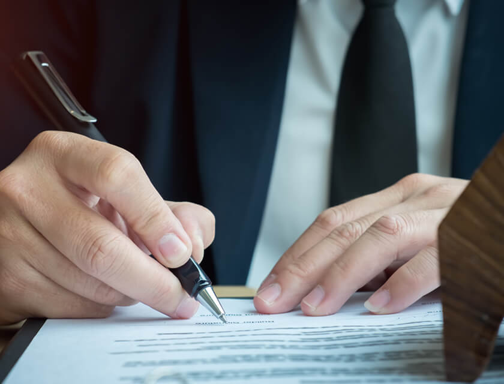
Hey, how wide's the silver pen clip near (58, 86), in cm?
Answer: approx. 0.6 centimeters
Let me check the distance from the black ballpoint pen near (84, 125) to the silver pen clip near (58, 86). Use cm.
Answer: approx. 2.0 centimeters
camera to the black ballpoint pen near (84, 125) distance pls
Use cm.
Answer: approx. 28.5 centimeters
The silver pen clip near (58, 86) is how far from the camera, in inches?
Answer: approx. 11.5 inches
